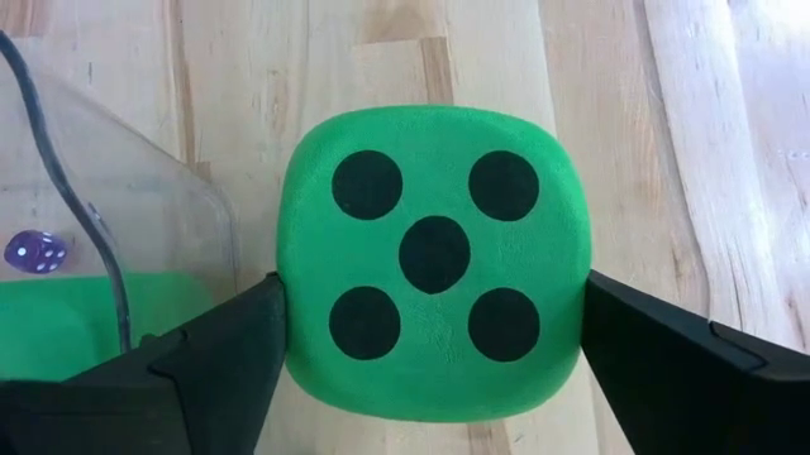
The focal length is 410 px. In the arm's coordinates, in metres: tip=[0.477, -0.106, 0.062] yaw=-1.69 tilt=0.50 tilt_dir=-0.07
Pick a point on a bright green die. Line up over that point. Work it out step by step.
Bright green die: at (432, 258)
Where the gripper would land: (440, 298)
Gap right in the image ≈ -0.003 m
Gap up in the image ≈ 0.010 m
Image right, in the arm's axes = (cos(yaw), sin(yaw)) = (cos(-1.69), sin(-1.69)) = (-0.119, -0.993)
Image up, in the arm's axes = (-sin(yaw), cos(yaw)) = (0.993, -0.119)
Move = gap right · image right + gap up · image up = -0.003 · (-0.119, -0.993) + 0.010 · (0.993, -0.119) = (0.010, 0.002) m
New position = tip + move = (0.477, -0.106) + (0.010, 0.002) = (0.487, -0.104) m
Distance to move = √(0.010² + 0.002²) = 0.010 m
Lined up before moving (within 0.02 m)? 0.010 < 0.02, so yes
